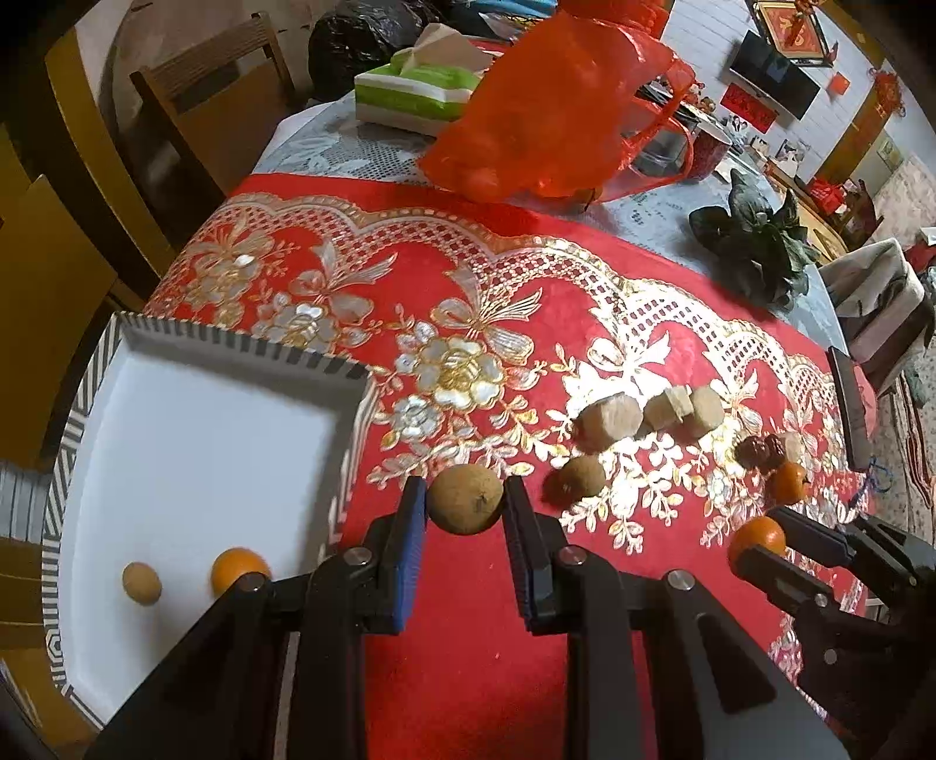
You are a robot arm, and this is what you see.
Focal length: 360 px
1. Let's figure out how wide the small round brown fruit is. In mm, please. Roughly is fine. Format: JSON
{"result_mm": 23}
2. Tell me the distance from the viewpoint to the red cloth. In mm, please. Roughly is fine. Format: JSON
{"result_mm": 240}
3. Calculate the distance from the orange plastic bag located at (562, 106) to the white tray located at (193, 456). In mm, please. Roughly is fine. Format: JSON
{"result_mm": 333}
